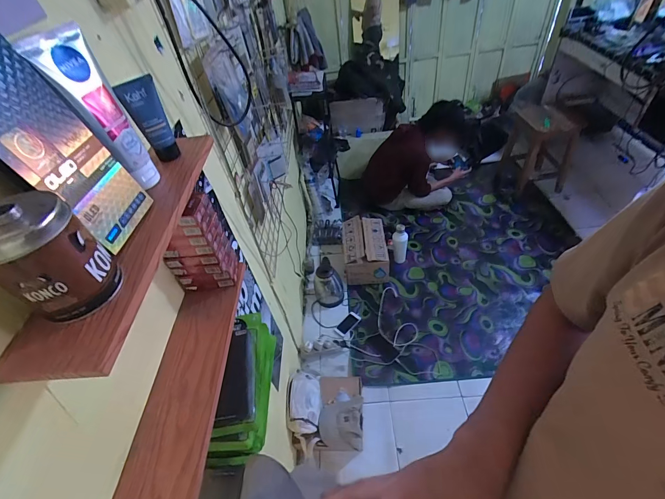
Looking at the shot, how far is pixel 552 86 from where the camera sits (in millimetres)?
2289

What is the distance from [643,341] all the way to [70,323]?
1.472 feet

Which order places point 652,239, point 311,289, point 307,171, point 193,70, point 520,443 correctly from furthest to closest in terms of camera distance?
point 307,171, point 311,289, point 193,70, point 520,443, point 652,239

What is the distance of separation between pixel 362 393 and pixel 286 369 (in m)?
0.358

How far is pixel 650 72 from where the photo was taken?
1531mm

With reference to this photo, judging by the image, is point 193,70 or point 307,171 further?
point 307,171

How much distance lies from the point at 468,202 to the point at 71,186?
2.260m

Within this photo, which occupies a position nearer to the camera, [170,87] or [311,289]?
[170,87]

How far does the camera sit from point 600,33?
1.902 meters

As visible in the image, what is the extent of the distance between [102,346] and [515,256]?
1.960m

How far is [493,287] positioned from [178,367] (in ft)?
5.340

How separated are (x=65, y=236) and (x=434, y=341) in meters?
1.505

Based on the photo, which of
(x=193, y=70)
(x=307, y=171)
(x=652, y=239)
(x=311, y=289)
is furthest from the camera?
(x=307, y=171)

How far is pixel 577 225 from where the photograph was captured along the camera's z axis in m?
1.907

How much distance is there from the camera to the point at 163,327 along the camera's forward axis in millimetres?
516

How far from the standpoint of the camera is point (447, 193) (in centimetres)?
218.8

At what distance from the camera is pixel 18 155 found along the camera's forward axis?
0.285 meters

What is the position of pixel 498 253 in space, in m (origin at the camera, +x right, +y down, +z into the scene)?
(0.950, 0.023, 1.874)

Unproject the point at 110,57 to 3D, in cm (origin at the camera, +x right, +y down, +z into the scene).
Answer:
(-31.4, -27.1, 46.3)

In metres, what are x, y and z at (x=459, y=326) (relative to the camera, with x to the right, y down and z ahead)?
(0.605, 0.367, 1.561)

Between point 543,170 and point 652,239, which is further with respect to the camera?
point 543,170

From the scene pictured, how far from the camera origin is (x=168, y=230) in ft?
1.274

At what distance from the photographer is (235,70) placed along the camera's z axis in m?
0.769
